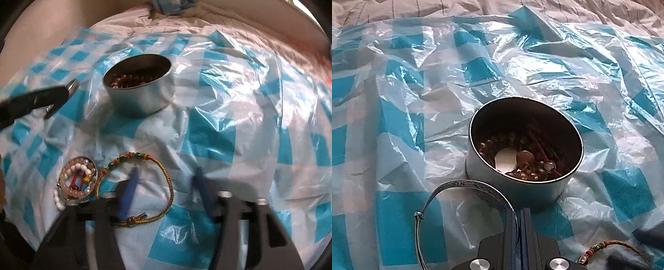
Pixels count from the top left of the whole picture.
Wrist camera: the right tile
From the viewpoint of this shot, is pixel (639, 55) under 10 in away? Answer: No
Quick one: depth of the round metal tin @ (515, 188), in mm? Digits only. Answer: 177
